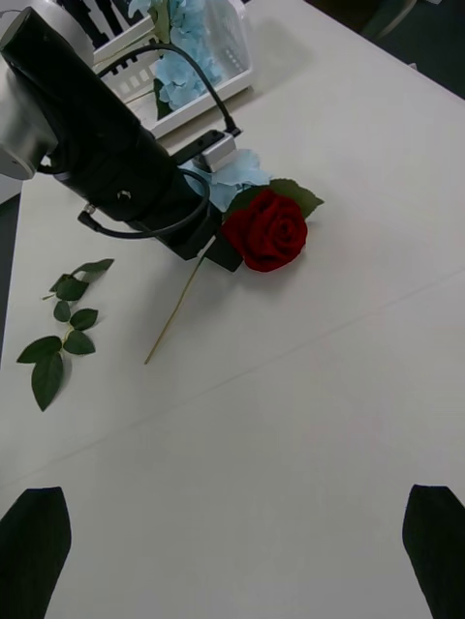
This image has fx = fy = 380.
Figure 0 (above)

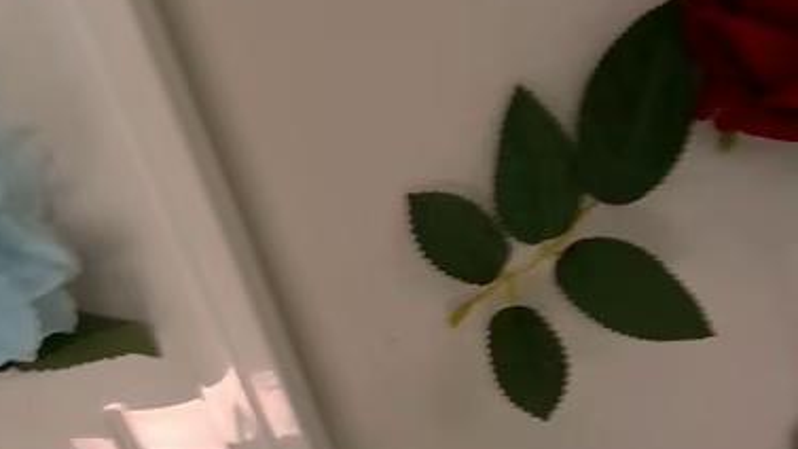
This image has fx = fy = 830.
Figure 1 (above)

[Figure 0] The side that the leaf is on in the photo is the left.
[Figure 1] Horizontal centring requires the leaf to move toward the left.
